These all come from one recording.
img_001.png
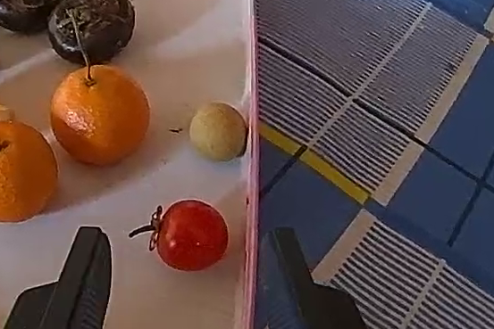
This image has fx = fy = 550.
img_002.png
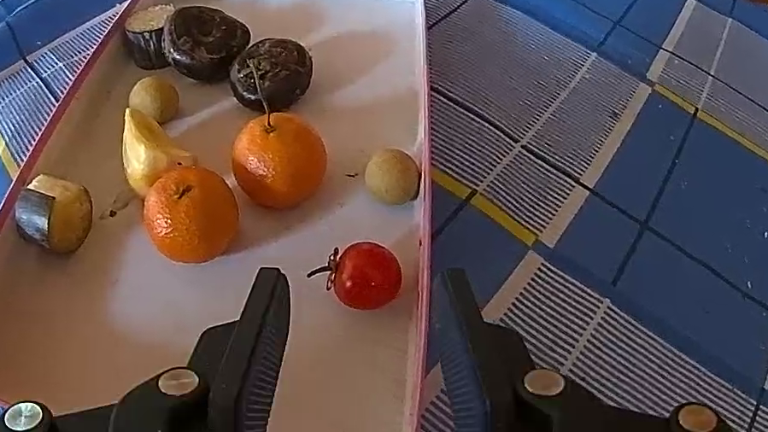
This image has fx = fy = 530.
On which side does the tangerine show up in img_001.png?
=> Left
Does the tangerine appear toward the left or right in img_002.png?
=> Left
